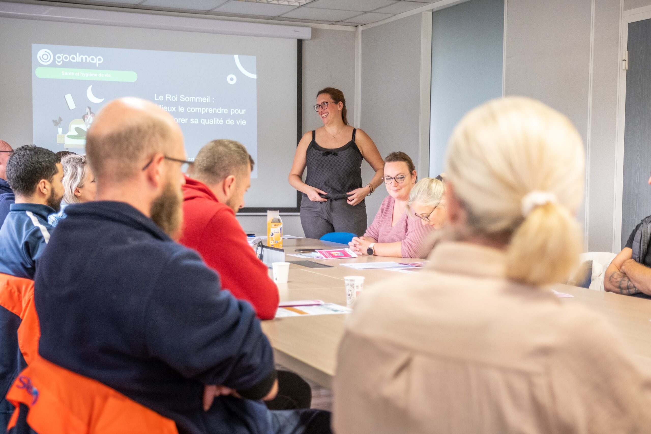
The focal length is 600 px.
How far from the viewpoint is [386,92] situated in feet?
22.5

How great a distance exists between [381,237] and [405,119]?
2.87m

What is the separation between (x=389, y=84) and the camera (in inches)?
268

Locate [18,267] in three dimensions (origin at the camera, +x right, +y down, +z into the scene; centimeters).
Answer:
(-127, 21, 248)

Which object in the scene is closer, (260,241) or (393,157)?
(260,241)

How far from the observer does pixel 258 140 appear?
6809 mm

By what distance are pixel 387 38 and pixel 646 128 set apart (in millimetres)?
3221

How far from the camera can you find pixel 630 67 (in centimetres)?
446

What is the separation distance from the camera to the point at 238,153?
7.13 feet

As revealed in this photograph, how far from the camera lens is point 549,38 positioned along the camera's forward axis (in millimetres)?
5008

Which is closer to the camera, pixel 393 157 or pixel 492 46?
pixel 393 157

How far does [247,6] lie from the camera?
621 cm

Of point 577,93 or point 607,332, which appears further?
point 577,93

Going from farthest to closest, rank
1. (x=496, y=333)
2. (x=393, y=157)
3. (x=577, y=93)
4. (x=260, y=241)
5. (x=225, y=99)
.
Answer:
(x=225, y=99), (x=577, y=93), (x=393, y=157), (x=260, y=241), (x=496, y=333)

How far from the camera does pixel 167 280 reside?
41.9 inches

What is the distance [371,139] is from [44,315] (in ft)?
20.3

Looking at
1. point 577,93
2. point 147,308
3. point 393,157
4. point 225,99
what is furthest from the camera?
point 225,99

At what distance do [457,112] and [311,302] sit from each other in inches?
174

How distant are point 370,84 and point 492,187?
6.53 m

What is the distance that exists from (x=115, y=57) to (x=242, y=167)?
15.4 ft

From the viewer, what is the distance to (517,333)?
72cm

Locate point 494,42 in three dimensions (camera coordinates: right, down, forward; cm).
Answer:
(159, -164, 561)

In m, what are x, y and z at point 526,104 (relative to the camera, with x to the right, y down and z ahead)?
(0.26, -0.15, 0.78)
